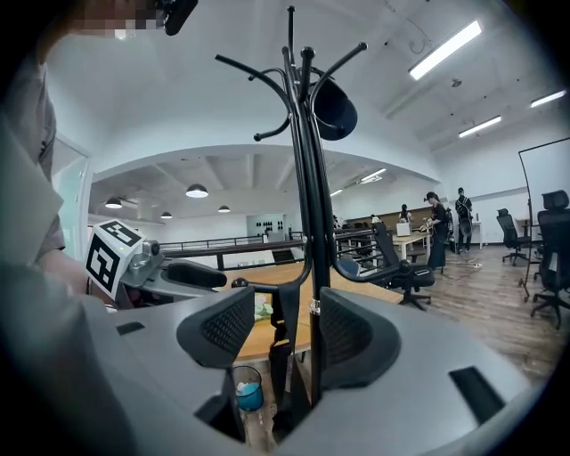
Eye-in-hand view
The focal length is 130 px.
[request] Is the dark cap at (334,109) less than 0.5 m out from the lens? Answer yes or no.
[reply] yes
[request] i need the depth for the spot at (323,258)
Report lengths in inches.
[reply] approx. 7.3 in
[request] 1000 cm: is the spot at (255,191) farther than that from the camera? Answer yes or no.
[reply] no
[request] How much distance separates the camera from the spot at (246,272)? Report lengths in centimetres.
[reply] approx. 119.2 cm
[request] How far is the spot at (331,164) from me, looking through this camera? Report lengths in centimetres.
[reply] approx. 436.7 cm
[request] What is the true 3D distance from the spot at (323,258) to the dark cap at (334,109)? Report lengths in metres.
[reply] approx. 0.355 m
